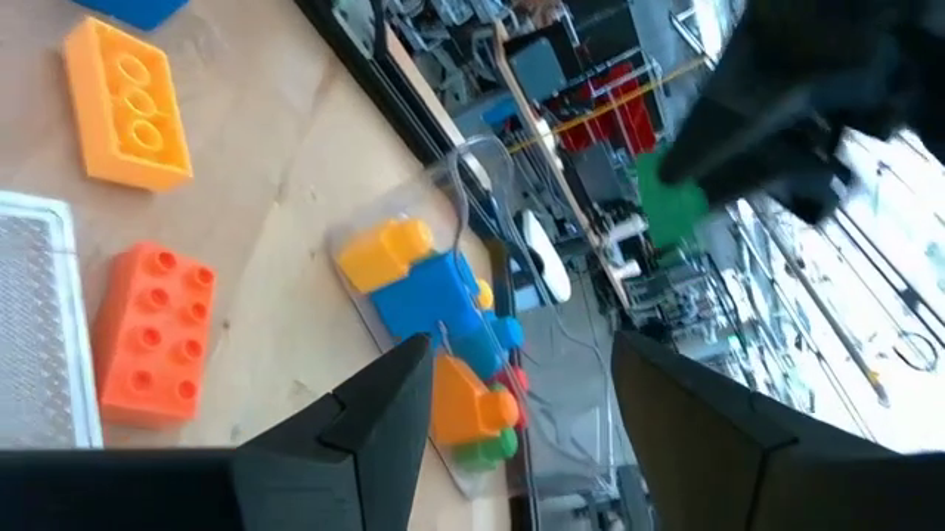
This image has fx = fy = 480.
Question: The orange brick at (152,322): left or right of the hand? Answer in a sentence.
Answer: Measured against the claw, the orange brick at (152,322) lies left.

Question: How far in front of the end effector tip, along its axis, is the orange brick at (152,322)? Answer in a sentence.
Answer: Looking down the gripper's axis, the fingertips are behind the orange brick at (152,322) by 2.3 in.

